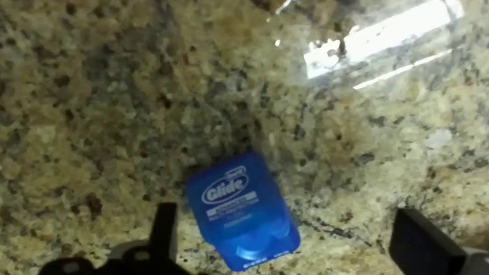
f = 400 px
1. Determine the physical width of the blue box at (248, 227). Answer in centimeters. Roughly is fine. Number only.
4
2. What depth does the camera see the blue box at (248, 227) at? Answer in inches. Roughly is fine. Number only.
7
